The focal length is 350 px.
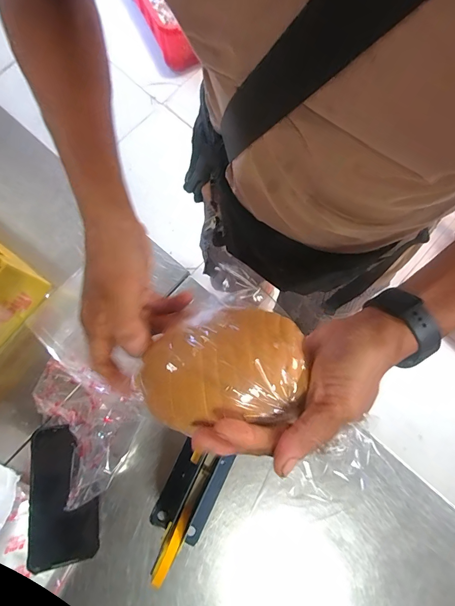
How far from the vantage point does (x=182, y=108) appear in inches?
58.56

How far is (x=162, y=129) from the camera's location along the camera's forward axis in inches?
58.66

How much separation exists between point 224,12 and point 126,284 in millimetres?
179

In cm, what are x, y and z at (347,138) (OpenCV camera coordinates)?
(8.4, -11.5, 24.4)

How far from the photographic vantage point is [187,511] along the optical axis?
35.5 centimetres

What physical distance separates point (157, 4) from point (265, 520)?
65.34 inches

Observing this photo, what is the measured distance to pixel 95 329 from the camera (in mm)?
280

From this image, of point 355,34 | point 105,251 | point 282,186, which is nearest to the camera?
point 355,34

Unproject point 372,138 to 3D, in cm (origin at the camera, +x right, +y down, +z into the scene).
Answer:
(9.6, -10.9, 23.2)

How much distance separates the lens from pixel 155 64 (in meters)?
1.381

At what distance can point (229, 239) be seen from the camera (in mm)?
461

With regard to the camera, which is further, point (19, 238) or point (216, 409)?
point (19, 238)

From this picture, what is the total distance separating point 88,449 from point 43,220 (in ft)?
1.201

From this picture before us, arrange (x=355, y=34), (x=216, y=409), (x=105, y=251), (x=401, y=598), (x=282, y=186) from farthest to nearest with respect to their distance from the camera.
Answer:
(x=401, y=598)
(x=282, y=186)
(x=105, y=251)
(x=216, y=409)
(x=355, y=34)

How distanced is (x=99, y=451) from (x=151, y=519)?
129 mm

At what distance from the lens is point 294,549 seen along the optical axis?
0.461m

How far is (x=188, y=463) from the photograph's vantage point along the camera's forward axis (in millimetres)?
476

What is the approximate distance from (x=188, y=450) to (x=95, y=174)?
369mm

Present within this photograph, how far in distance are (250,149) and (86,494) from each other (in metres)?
0.418

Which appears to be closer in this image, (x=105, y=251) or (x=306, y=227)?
(x=105, y=251)

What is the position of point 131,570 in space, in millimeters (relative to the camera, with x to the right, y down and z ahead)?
(-125, 349, 455)

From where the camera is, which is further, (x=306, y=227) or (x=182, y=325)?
(x=306, y=227)

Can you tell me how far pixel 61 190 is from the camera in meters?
0.574
